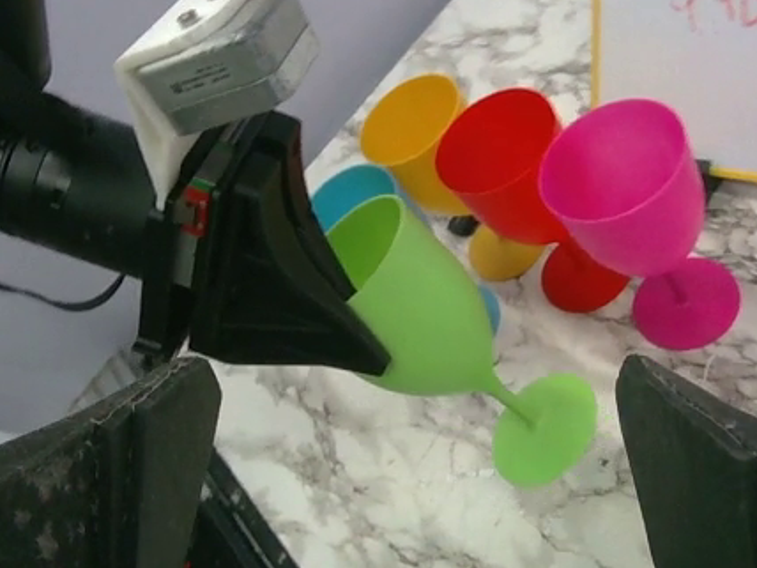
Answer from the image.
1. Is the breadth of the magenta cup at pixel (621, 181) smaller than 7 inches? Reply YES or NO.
YES
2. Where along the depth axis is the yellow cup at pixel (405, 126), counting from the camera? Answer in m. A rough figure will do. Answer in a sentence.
The distance from the camera to the yellow cup at pixel (405, 126) is 0.53 meters.
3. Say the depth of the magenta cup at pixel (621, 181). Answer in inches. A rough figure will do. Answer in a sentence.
From the viewpoint of this photo, the magenta cup at pixel (621, 181) is 17 inches away.
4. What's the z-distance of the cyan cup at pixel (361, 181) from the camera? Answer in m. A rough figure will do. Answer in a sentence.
The camera sees the cyan cup at pixel (361, 181) at a depth of 0.50 meters.
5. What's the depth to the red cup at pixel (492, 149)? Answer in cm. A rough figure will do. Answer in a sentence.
Along the camera's viewing axis, the red cup at pixel (492, 149) is 48 centimeters out.
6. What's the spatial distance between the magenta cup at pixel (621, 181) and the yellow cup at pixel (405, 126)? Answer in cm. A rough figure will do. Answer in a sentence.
The 3D distance between the magenta cup at pixel (621, 181) and the yellow cup at pixel (405, 126) comes to 18 centimeters.
